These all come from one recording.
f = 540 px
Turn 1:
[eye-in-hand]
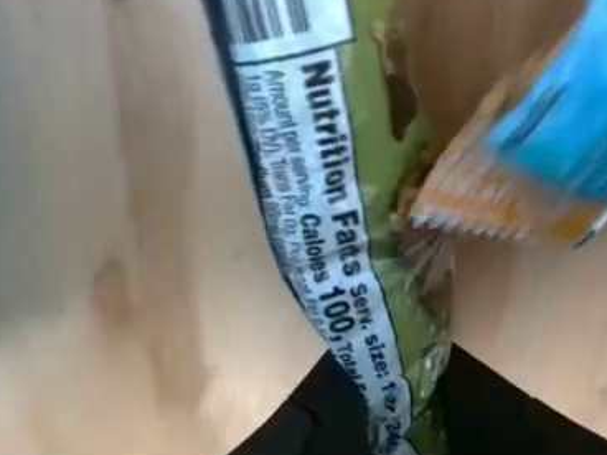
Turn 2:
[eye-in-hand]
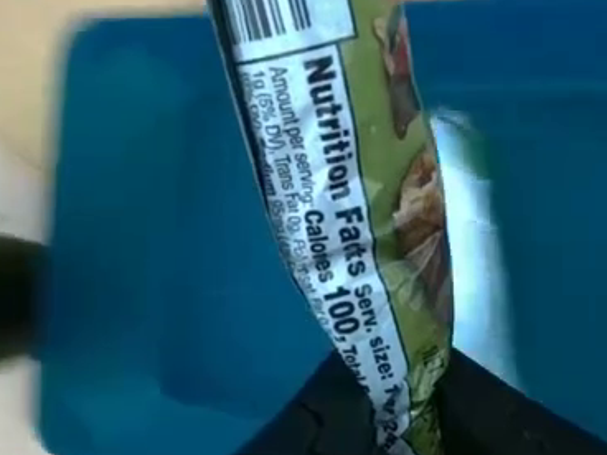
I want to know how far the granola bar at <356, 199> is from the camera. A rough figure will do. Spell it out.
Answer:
seven centimetres
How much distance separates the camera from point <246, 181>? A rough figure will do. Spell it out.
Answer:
twenty-seven centimetres
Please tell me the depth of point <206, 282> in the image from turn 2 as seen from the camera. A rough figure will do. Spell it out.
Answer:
twenty-eight centimetres
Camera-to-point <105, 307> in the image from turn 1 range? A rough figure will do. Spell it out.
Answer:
twelve centimetres
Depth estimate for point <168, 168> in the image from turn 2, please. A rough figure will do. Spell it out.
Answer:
twenty-nine centimetres
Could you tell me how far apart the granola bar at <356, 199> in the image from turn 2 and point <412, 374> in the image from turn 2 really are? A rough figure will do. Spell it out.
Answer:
three centimetres
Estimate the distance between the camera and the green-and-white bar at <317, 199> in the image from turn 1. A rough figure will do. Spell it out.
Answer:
seven centimetres
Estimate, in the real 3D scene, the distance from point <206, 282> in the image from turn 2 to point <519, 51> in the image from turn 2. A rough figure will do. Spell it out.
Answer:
eighteen centimetres
